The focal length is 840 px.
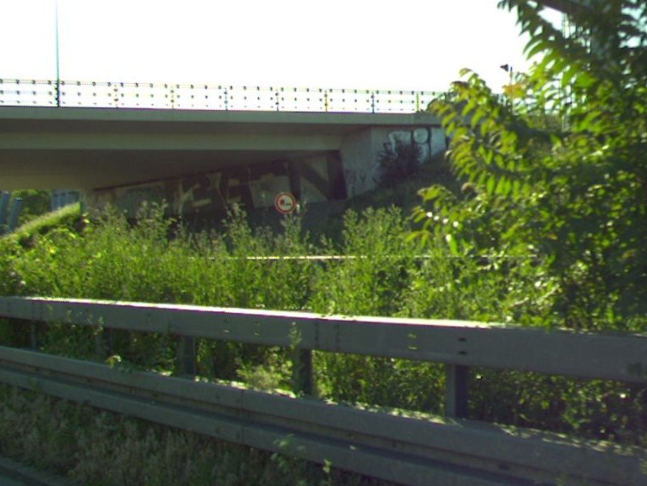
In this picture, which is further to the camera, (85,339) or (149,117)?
(149,117)

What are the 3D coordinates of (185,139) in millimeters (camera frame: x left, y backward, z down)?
(6181, -40681, -4653)

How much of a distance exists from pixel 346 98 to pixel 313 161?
16.9 feet

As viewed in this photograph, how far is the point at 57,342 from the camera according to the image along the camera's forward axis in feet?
28.1

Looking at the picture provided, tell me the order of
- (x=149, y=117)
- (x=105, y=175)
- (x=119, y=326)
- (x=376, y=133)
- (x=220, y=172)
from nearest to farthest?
(x=119, y=326) → (x=149, y=117) → (x=376, y=133) → (x=220, y=172) → (x=105, y=175)

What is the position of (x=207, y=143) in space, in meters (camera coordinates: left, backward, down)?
(5.22, -40.96, -4.55)

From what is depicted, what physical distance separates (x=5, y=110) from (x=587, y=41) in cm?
3636

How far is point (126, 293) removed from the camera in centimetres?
766

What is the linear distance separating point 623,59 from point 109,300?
574 cm

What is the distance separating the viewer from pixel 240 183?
1949 inches

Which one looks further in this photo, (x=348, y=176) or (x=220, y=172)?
(x=220, y=172)

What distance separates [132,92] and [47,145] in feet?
15.8

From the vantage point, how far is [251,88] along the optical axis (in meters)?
38.5

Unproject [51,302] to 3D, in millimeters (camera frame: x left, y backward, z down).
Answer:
(2195, -7446, 478)

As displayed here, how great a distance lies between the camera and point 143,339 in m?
7.37

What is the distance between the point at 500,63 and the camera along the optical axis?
3671 mm

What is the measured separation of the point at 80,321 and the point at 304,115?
107ft

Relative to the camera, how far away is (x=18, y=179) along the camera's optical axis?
56.4 meters

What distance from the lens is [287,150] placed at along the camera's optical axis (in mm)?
42851

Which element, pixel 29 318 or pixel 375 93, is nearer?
pixel 29 318

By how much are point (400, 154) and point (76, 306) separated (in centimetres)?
3251

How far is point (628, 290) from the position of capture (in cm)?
334

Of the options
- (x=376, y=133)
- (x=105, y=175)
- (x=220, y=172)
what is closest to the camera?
(x=376, y=133)
